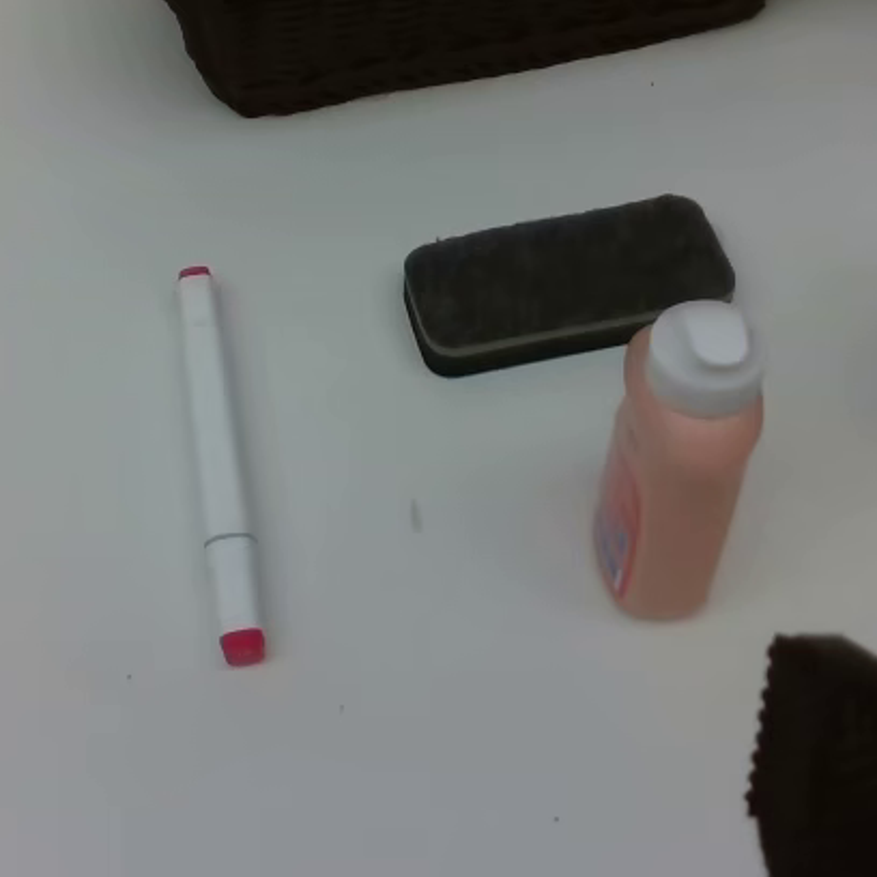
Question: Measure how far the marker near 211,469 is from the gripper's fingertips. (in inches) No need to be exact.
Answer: 12 in, roughly.

